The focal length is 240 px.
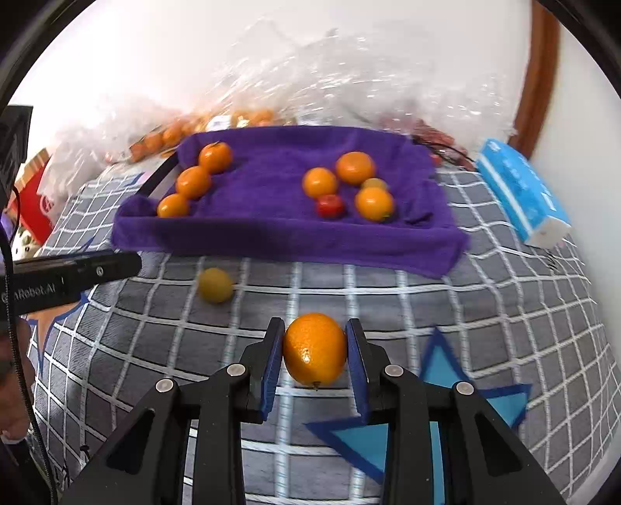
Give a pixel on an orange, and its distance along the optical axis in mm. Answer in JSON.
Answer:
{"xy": [314, 349], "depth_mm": 100}

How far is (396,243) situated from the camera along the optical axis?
17.1cm

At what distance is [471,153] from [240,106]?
42.2cm

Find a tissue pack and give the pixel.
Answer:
(520, 198)

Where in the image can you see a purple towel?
(272, 217)

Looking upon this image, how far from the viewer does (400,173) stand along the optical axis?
261 millimetres

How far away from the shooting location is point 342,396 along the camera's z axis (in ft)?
0.432

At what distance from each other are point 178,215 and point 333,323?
0.190 meters

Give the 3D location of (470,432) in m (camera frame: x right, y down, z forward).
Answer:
(0.043, 0.047, 0.044)

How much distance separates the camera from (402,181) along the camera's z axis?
250 mm

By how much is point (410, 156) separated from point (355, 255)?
17.2cm

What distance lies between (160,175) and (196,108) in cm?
21.3

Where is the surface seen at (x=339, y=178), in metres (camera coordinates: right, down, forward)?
(0.026, -0.094, 0.252)

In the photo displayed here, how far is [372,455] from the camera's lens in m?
0.102

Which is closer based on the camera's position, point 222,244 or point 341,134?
point 222,244

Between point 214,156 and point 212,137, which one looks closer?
point 214,156

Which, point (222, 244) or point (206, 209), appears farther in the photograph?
point (206, 209)

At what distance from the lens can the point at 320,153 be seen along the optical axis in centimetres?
29.2

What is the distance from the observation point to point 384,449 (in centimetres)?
10.4

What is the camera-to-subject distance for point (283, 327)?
0.114 m
